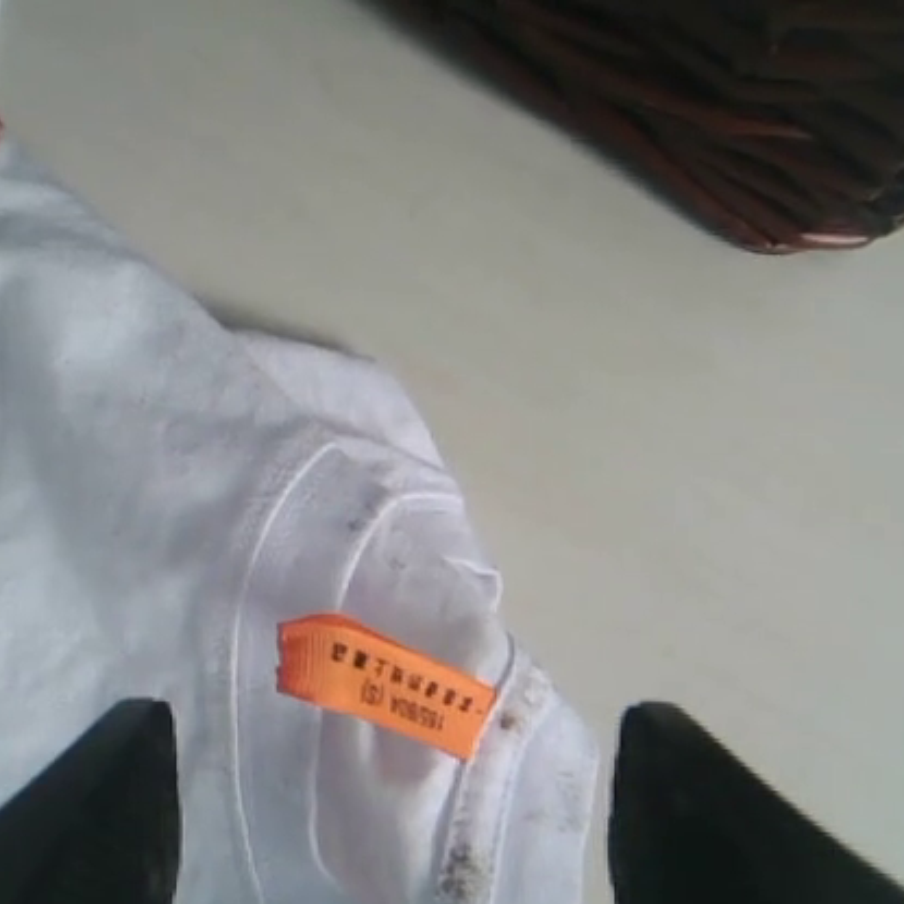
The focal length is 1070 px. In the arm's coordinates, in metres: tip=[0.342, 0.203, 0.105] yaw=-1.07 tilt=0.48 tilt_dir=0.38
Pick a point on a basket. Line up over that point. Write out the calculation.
Basket: at (804, 125)
Going straight down, the gripper lands at: (361, 712)
Error right in the image ≈ 0.084 m
Error up in the image ≈ 0.117 m
Image right, in the arm's axes = (cos(yaw), sin(yaw)) = (cos(-1.07), sin(-1.07)) = (0.480, -0.877)
Image up, in the arm's axes = (-sin(yaw), cos(yaw)) = (0.877, 0.480)
Move = error right × image right + error up × image up = 0.084 × (0.480, -0.877) + 0.117 × (0.877, 0.480) = (0.143, -0.018) m
Target = tip + move = (0.342, 0.203) + (0.143, -0.018) = (0.485, 0.185) m
Length of the move = √(0.143² + (-0.018)²) = 0.144 m
Lined up before the move (within 0.02 m)? 0.144 ≥ 0.02, so no
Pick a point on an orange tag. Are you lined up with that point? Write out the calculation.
Orange tag: at (340, 665)
Going straight down, the gripper lands at: (361, 712)
Error right in the image ≈ -0.004 m
Error up in the image ≈ 0.009 m
Image right, in the arm's axes = (cos(yaw), sin(yaw)) = (cos(-1.07), sin(-1.07)) = (0.480, -0.877)
Image up, in the arm's axes = (-sin(yaw), cos(yaw)) = (0.877, 0.480)
Move = error right × image right + error up × image up = -0.004 × (0.480, -0.877) + 0.009 × (0.877, 0.480) = (0.006, 0.008) m
Target = tip + move = (0.342, 0.203) + (0.006, 0.008) = (0.348, 0.211) m
Length of the move = √(0.006² + 0.008²) = 0.010 m
Lined up (within 0.02 m)? 0.010 < 0.02, so yes
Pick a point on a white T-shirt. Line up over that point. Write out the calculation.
White T-shirt: at (123, 489)
Going straight down, the gripper lands at: (361, 712)
Error right in the image ≈ -0.053 m
Error up in the image ≈ 0.046 m
Image right, in the arm's axes = (cos(yaw), sin(yaw)) = (cos(-1.07), sin(-1.07)) = (0.480, -0.877)
Image up, in the arm's axes = (-sin(yaw), cos(yaw)) = (0.877, 0.480)
Move = error right × image right + error up × image up = -0.053 × (0.480, -0.877) + 0.046 × (0.877, 0.480) = (0.015, 0.069) m
Target = tip + move = (0.342, 0.203) + (0.015, 0.069) = (0.357, 0.272) m
Length of the move = √(0.015² + 0.069²) = 0.071 m
Lined up before the move (within 0.02 m)? 0.071 ≥ 0.02, so no
